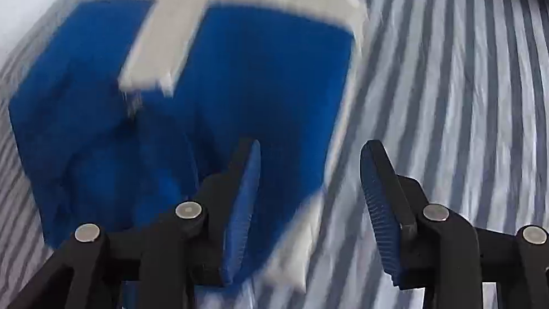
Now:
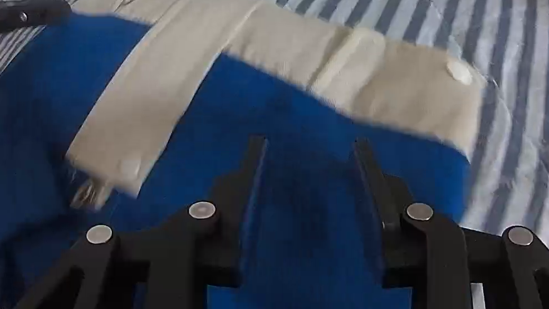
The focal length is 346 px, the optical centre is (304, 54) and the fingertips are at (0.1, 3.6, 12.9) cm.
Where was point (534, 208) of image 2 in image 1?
[419, 79]
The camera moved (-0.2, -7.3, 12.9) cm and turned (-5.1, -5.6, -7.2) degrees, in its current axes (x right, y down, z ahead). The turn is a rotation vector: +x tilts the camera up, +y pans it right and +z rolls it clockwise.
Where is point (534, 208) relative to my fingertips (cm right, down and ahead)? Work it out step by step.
Same point in image 1: (419, 79)
Lens distortion: too large to triangulate
Depth: about 14.3 cm
Right of the camera: about 12.6 cm
Down from the camera: about 8.4 cm
From the fingertips = (right, down, depth) - fingertips = (12.6, 8.4, 14.3) - (0.1, 3.6, 12.9) = (12.5, 4.8, 1.4) cm
If I closed now, would that point be between the fingertips? no
